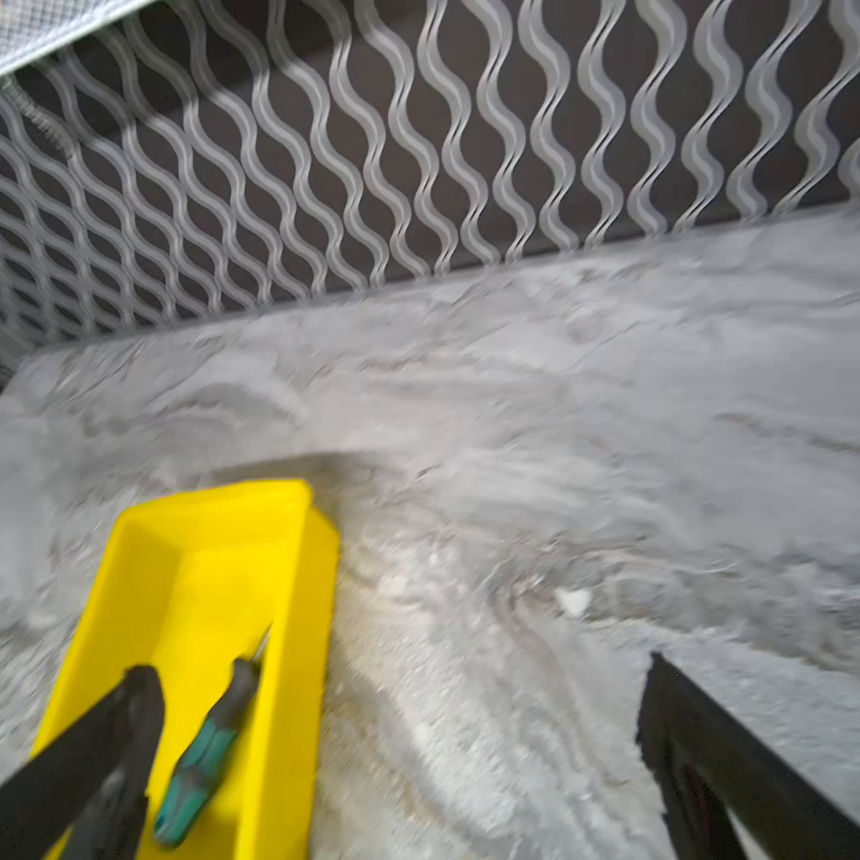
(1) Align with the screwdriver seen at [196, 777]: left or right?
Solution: left
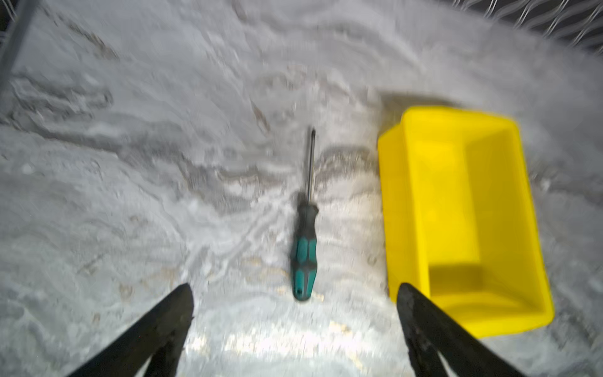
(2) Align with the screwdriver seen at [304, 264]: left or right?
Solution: right
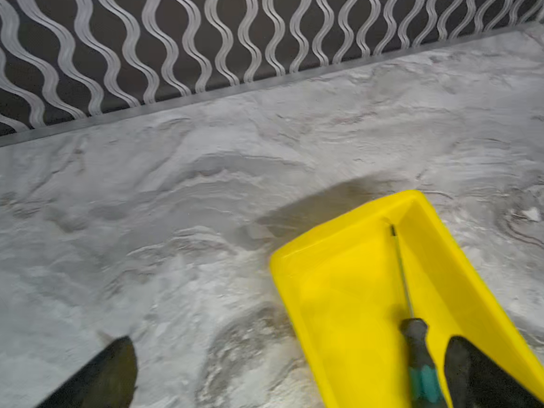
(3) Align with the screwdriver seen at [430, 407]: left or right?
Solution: right
